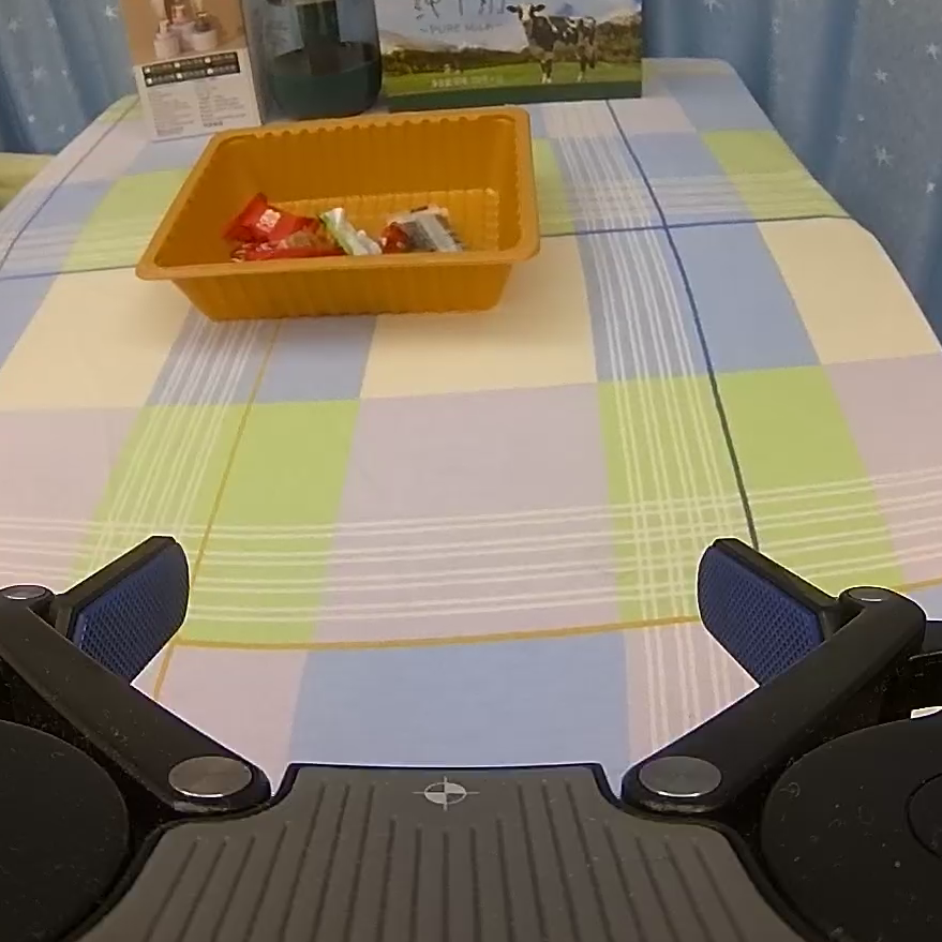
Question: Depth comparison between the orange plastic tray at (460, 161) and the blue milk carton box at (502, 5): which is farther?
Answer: That would be the blue milk carton box.

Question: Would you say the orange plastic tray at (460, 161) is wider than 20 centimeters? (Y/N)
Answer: Y

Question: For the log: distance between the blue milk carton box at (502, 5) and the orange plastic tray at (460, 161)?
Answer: My estimate is 22.6 centimeters.

